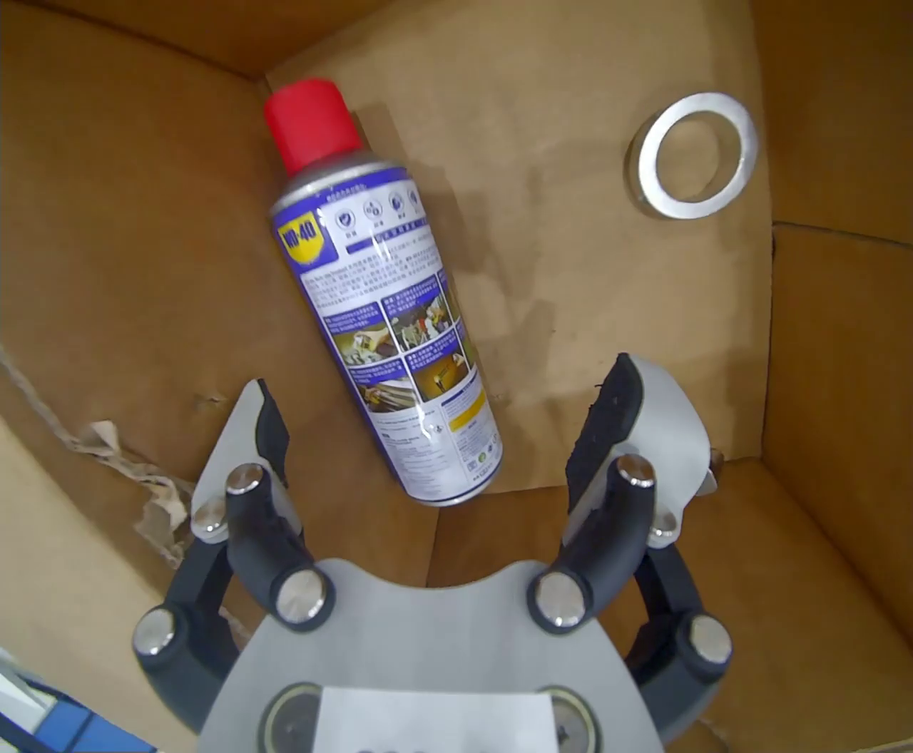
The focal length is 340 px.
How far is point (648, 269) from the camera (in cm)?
17.0
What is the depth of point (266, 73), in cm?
15.9
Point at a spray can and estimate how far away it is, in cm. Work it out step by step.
Position in the image: (386, 306)
Edge pixels: (290, 84), (471, 498)
Span in the image = sqrt((471 - 290)^2 + (498 - 84)^2) = 452 px
Actual span ≈ 19.6 cm
Distance from the camera = focal length * actual span / span in the image = 340 * 19.6 / 452 = 14.7 cm
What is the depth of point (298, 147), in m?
0.127
